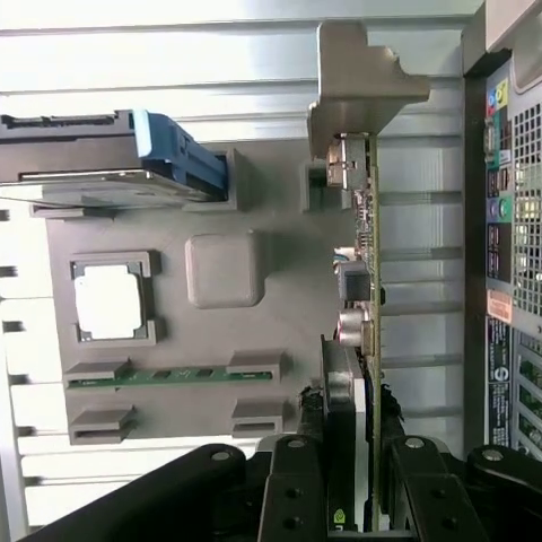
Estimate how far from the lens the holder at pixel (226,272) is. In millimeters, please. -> That's 174 mm.
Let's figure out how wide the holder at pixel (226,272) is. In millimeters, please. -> I'd say 30 mm.
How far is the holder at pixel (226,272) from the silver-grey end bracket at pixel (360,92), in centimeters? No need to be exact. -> Around 9 cm, point to point.
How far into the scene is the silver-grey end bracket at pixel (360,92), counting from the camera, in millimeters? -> 108 mm from the camera.
